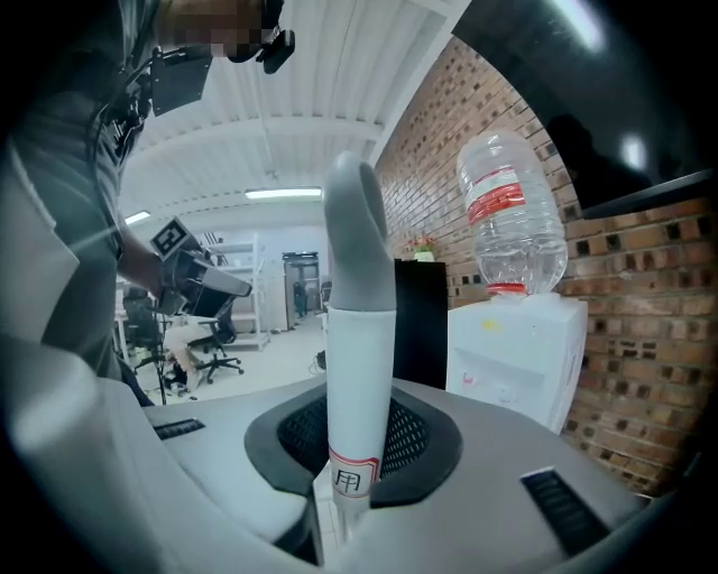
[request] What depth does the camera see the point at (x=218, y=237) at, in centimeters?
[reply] Approx. 385.4 centimeters.
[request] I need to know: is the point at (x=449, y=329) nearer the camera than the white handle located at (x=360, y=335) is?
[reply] No.
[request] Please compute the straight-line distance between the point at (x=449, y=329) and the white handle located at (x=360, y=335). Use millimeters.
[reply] Approx. 493 millimeters.
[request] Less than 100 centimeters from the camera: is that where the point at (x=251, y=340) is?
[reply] No.
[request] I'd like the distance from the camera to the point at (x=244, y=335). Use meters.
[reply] Approx. 3.425 meters.
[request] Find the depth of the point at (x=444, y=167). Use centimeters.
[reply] Approx. 88.6 centimeters.
